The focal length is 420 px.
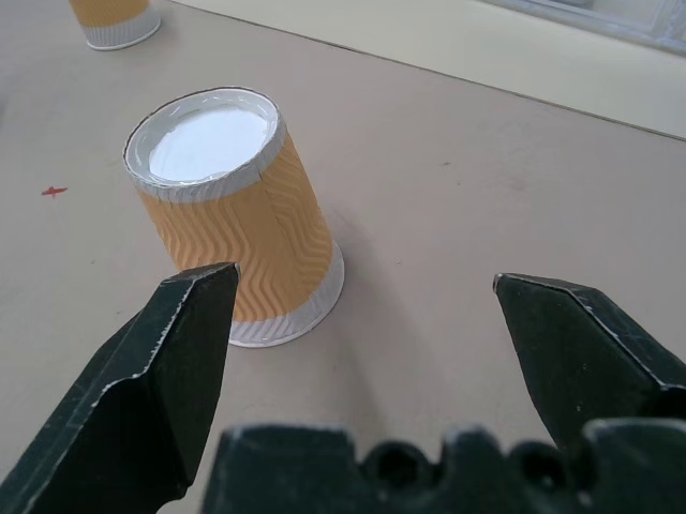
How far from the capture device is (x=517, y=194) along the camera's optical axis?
220mm

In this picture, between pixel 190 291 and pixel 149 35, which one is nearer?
pixel 190 291

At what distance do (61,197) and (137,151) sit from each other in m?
0.148

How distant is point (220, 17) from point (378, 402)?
38.8 cm

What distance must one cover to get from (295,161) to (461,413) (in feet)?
0.360

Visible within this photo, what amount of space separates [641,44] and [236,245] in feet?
1.060

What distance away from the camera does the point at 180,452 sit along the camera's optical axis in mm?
64

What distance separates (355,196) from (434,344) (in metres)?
0.095

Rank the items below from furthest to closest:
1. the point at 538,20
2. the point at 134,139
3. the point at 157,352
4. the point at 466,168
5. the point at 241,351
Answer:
the point at 538,20 > the point at 466,168 > the point at 241,351 > the point at 134,139 > the point at 157,352

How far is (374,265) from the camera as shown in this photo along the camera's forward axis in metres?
0.202

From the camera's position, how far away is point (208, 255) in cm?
14.8

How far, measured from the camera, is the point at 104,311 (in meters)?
0.202

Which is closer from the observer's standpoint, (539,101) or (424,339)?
(424,339)

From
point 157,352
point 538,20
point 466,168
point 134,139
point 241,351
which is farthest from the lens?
point 538,20

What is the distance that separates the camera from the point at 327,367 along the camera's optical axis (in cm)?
17.3

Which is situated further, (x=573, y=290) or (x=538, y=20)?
(x=538, y=20)

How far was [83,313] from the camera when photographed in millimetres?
203

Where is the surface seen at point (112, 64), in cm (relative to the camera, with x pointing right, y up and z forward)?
(-19.4, 16.4, 36.3)

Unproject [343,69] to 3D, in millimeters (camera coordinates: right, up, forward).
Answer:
(5, 140, 318)

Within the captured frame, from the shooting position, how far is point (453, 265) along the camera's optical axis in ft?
0.643

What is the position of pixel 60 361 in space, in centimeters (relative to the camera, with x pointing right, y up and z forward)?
(-12.4, -4.8, 18.8)

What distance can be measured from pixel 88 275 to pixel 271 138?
141mm

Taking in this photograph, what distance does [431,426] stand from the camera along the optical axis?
153 mm
